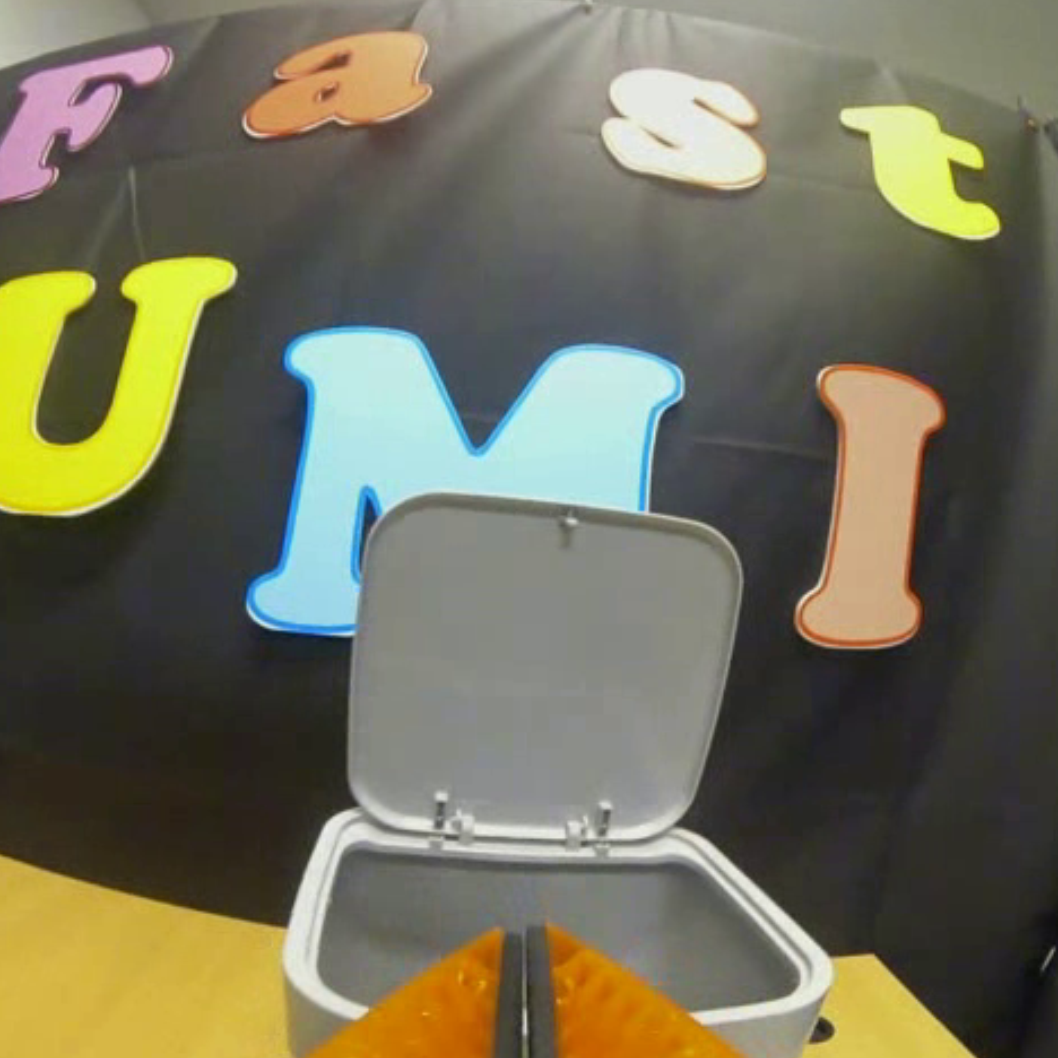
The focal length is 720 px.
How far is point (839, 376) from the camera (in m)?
0.582
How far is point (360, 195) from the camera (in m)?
0.561
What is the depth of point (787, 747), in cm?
63.3
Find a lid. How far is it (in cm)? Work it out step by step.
Position in the image: (548, 609)
Endpoints: (351, 652), (722, 690)
Apparent span = √((722 − 351)² + (690 − 652)²) = 373 px
Actual span ≈ 18.5 cm
Depth = focal length × actual span ÷ apparent span = 720 × 18.5 ÷ 373 = 35.7 cm
